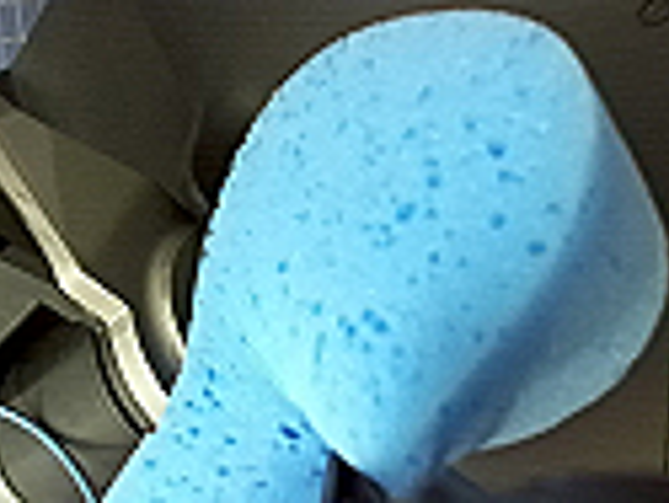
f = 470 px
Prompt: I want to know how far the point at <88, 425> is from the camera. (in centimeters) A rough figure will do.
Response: 20 centimeters

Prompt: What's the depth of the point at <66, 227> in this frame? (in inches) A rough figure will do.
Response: 7 inches

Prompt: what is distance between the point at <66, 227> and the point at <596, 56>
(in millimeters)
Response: 213 millimeters

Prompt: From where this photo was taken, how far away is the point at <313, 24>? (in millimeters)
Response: 220 millimeters

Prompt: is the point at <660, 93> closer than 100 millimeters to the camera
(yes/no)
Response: no

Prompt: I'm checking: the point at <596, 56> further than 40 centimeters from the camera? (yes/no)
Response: no

